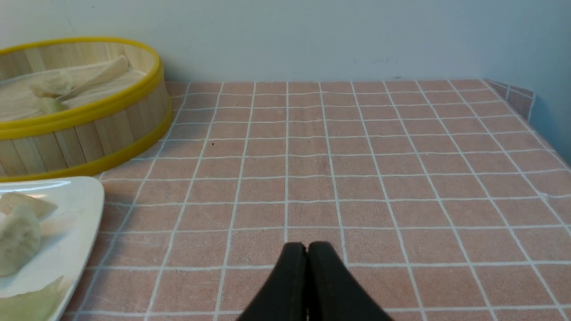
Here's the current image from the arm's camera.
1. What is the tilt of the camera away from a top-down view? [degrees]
56 degrees
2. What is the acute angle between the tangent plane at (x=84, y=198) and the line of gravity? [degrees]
52 degrees
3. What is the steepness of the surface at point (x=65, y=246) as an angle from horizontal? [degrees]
6 degrees
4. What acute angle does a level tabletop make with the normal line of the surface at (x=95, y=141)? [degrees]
1 degree
